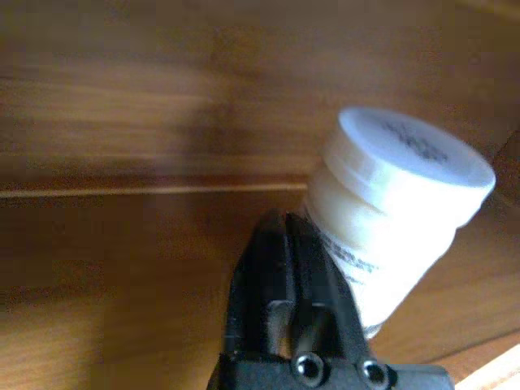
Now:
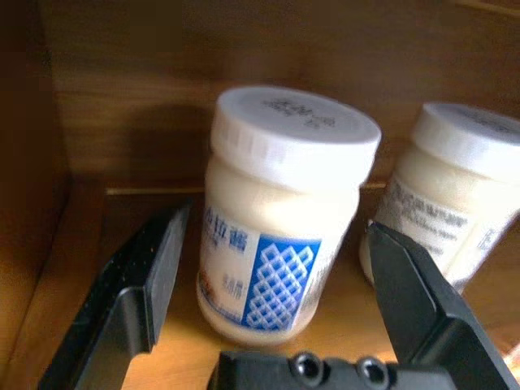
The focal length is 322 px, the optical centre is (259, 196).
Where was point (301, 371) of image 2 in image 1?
on the gripper
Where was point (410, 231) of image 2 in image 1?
hidden
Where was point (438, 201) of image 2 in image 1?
[343, 242]
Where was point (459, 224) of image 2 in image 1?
[366, 271]
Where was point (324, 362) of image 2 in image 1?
on the gripper
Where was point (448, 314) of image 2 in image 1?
on the gripper
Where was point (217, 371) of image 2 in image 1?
on the gripper
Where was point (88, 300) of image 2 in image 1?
on the gripper
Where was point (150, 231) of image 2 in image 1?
on the gripper
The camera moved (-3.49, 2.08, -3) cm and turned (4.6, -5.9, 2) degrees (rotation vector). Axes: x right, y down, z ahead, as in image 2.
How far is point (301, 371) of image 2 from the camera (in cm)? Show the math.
Same point in image 1: it moves with the camera, so can't triangulate
Depth by eye ≈ 6.1 cm
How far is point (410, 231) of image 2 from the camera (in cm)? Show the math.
Same point in image 1: hidden, so can't triangulate
Depth by eye ≈ 14.4 cm
